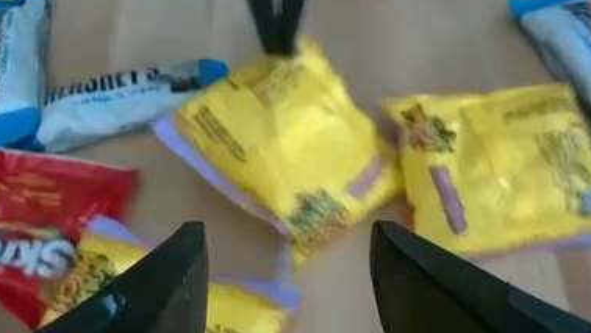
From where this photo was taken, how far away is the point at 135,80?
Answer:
approximately 0.206 m
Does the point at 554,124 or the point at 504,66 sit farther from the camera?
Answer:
the point at 504,66
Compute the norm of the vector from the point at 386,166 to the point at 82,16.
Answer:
approximately 0.164 m
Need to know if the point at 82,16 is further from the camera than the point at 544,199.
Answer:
yes
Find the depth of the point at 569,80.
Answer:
approximately 0.220 m
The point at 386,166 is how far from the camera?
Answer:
approximately 0.192 m
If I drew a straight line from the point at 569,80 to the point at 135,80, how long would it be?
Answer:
approximately 0.180 m
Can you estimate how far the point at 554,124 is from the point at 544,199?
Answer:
approximately 0.031 m
